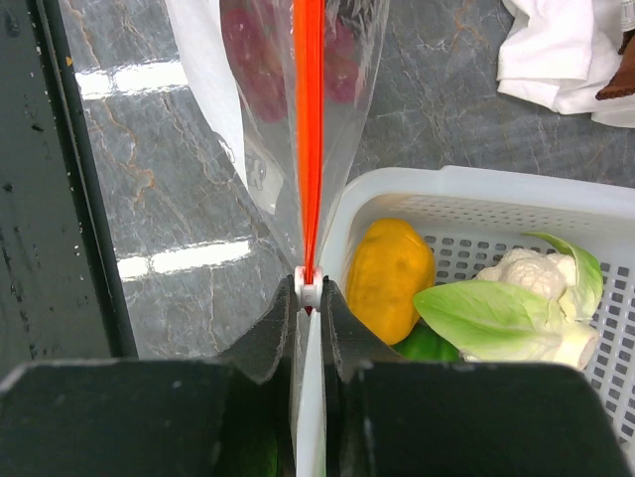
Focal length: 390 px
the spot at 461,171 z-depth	21.6 centimeters.
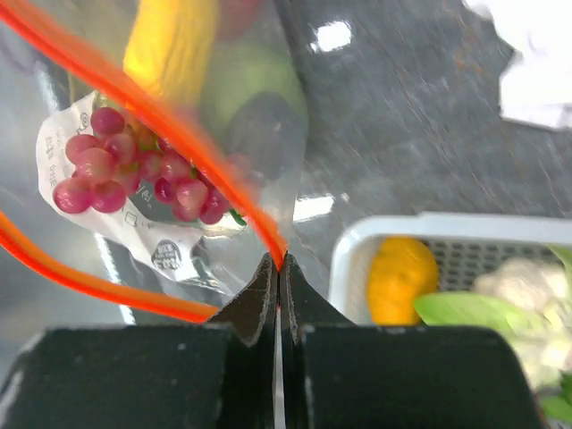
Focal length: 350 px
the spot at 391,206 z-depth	35.6 centimeters.
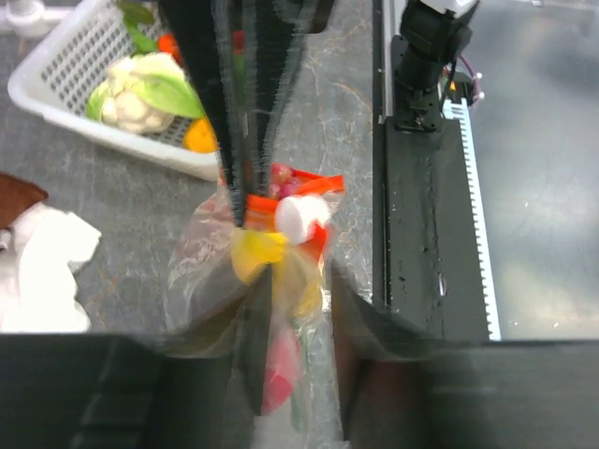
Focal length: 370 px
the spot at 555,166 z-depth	52.6 centimeters.
